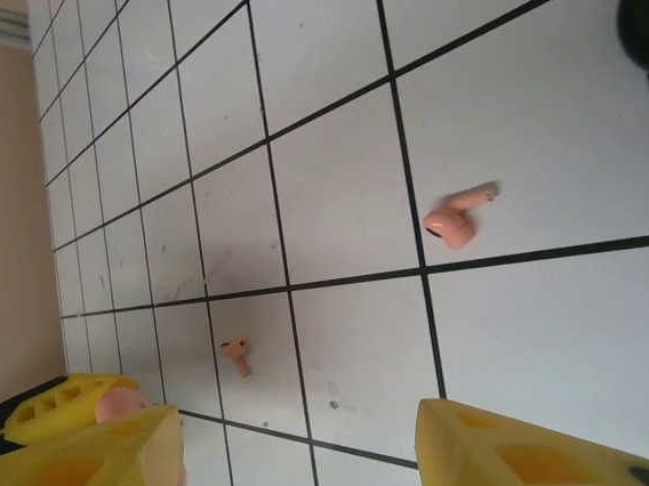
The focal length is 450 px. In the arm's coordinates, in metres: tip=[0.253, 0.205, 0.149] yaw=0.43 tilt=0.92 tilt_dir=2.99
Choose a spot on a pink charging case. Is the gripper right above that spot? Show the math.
Pink charging case: pixel (121, 401)
Spot straight below the gripper: (544, 334)
Offset right in the image ≈ -0.153 m
Offset up in the image ≈ -0.036 m
Image right, in the arm's axes = (cos(yaw), sin(yaw)) = (cos(0.43), sin(0.43)) = (0.909, 0.417)
Image up, in the arm's axes = (-sin(yaw), cos(yaw)) = (-0.417, 0.909)
Move = offset right · image right + offset up · image up = -0.153 · (0.909, 0.417) + (-0.036) · (-0.417, 0.909) = (-0.124, -0.097) m
New position = tip + move = (0.253, 0.205) + (-0.124, -0.097) = (0.129, 0.108) m
Length of the move = √((-0.124)² + (-0.097)²) = 0.157 m
Lined up (within 0.02 m)? 0.157 ≥ 0.02, so no
